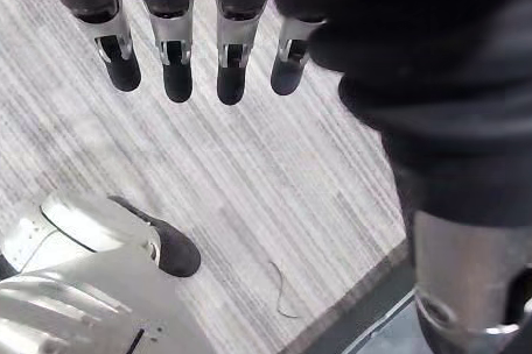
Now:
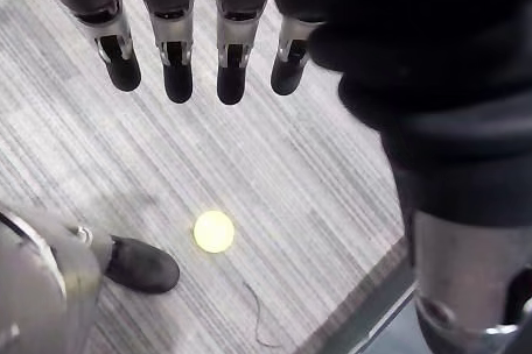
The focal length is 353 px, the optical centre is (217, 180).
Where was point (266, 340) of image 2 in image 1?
[287, 311]
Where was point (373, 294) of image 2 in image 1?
[390, 273]
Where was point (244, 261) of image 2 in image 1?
[270, 239]
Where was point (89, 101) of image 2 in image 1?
hidden
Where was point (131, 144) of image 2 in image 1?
[167, 124]
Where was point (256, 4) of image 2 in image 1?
on the gripper
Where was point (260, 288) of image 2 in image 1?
[284, 265]
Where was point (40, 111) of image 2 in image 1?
[80, 88]
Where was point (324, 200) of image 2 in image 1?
[351, 184]
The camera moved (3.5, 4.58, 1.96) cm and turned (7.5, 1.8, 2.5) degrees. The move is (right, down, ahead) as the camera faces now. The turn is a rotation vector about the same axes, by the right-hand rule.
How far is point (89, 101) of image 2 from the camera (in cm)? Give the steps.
Same point in image 1: hidden, so can't triangulate
Estimated depth ≈ 56.8 cm
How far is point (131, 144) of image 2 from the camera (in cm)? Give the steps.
Same point in image 1: (167, 124)
Lens distortion: small
Corrected for the turn = (167, 124) rotated by (-7.5, -1.8, -2.5) degrees = (155, 173)
Disparity in y = 173 - 144 = 29 px
Pixels from centre = 173 - 180 = -7 px
Depth = (focal length * move down - pixels from centre * move ahead) / disparity = (353 * 4.58 - (-7) * 1.96) / 29 = (1616.74 - (-13.72)) / 29 = 1630.46 / 29 = 56.2 cm
